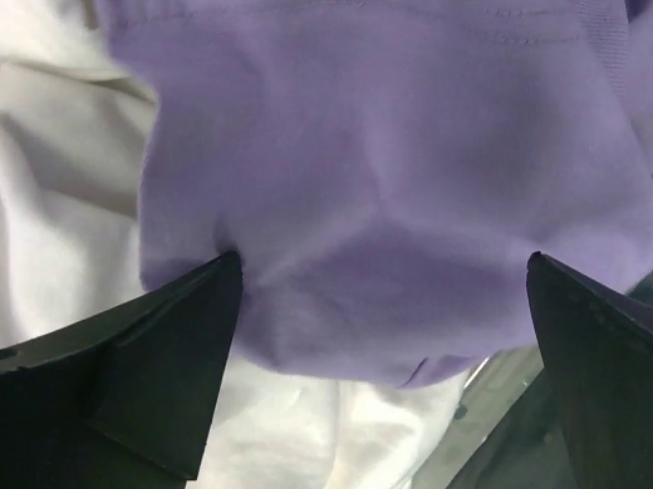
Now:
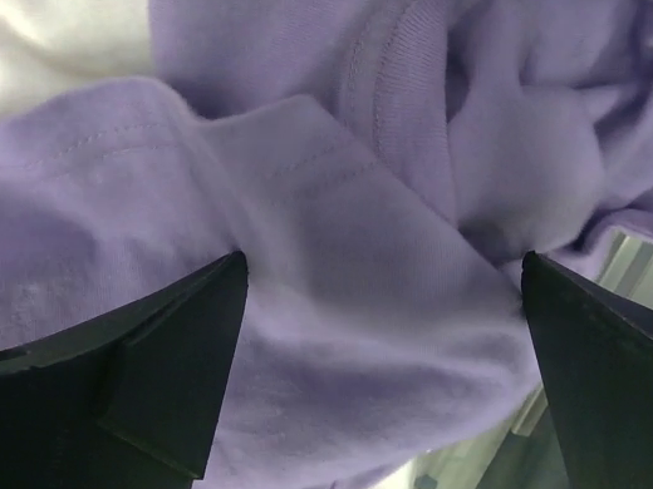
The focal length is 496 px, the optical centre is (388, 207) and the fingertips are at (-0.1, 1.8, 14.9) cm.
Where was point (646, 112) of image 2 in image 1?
out of view
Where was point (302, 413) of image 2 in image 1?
[423, 293]
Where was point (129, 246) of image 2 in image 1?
[296, 106]
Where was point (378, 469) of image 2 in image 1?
[464, 356]
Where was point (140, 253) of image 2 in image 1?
[304, 115]
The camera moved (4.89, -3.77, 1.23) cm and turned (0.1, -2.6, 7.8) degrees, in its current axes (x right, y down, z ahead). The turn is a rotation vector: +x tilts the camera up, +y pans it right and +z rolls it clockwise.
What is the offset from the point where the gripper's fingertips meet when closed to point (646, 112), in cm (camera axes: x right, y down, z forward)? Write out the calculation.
Match in image 1: out of view, so can't triangulate
Depth ≈ 13.1 cm
Right of the camera = (x − centre x) × depth ÷ focal length = (646 − 388) × 13.1 ÷ 496 = 6.8 cm
Down from the camera = (y − centre y) × depth ÷ focal length = (112 − 207) × 13.1 ÷ 496 = -2.5 cm
Offset = (right, down, depth) − fingertips = (6.8, -2.5, 13.1) − (-0.1, 1.8, 14.9) = (6.9, -4.3, -1.8) cm
If I closed now, would that point be between the fingertips? no
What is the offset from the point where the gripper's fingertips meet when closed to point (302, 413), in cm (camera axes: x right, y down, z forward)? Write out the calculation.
Match in image 1: (423, 293)
Lens distortion: small
With the camera's turn undone = (423, 293) rotated by (-0.1, 2.6, -7.8) degrees = (457, 287)
Disparity in x = 457 − 302 = 155 px
Pixels from centre = 457 − 388 = 69 px
Depth = (focal length × move right − pixels from centre × move ahead) ÷ disparity = (496 × 4.89 − 69 × 1.23) ÷ 155 = (2425.44 − 84.87) ÷ 155 = 2340.57 ÷ 155 = 15.1 cm
Right of the camera = (x − centre x) × depth ÷ focal length = (302 − 388) × 15.1 ÷ 496 = -2.6 cm
Down from the camera = (y − centre y) × depth ÷ focal length = (413 − 207) × 15.1 ÷ 496 = 6.3 cm
Offset = (right, down, depth) − fingertips = (-2.6, 6.3, 15.1) − (-0.1, 1.8, 14.9) = (-2.5, 4.5, 0.2) cm
If I closed now, would that point be between the fingertips? no
